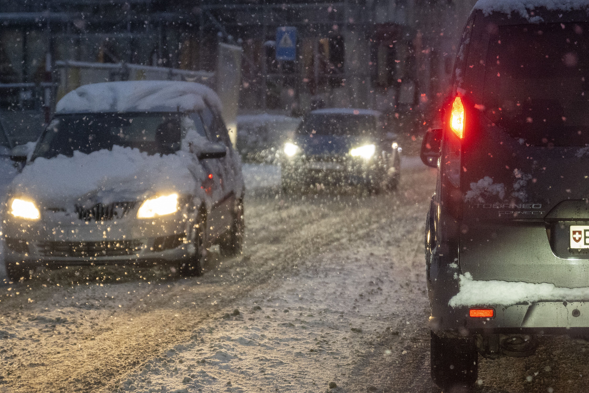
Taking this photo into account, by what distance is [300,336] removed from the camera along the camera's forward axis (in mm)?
11687

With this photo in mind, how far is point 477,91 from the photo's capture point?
324 inches

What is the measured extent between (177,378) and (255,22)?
179 ft

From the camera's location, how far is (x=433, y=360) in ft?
30.2

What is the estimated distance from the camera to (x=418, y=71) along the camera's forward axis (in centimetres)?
6957

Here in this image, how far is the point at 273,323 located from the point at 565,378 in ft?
10.1

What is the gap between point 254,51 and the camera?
65.2 m

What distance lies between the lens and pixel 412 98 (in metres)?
68.7

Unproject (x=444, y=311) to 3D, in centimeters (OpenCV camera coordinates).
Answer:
(74, 56, 830)

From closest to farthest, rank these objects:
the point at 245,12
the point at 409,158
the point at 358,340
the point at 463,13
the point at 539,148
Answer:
the point at 539,148 → the point at 358,340 → the point at 409,158 → the point at 245,12 → the point at 463,13

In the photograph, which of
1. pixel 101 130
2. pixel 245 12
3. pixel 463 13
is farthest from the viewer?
pixel 463 13

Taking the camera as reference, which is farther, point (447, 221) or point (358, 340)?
point (358, 340)

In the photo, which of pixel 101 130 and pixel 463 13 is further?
pixel 463 13

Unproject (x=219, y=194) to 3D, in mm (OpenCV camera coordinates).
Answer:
(-766, -17, 17260)

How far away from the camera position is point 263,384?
9.54 metres

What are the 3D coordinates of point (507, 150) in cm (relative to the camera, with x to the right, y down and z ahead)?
(101, -22, 804)

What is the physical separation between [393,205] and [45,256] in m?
13.6

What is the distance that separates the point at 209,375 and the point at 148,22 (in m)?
52.6

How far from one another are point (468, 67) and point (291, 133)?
28.2m

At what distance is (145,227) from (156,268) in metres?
1.92

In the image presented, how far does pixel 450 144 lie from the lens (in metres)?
8.46

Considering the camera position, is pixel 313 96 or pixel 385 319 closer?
pixel 385 319

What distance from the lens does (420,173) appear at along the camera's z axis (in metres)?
41.1
